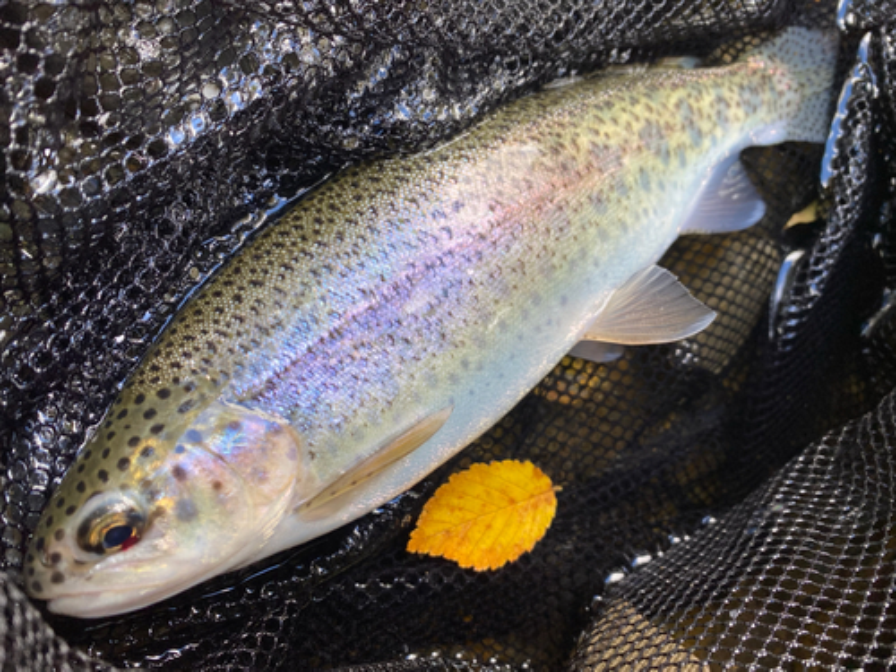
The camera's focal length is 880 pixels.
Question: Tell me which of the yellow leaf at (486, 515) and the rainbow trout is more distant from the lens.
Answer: the yellow leaf

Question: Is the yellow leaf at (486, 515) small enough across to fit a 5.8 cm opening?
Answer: yes

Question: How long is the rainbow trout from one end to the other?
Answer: about 26.7 cm

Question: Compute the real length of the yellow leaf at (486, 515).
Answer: about 5.1 cm

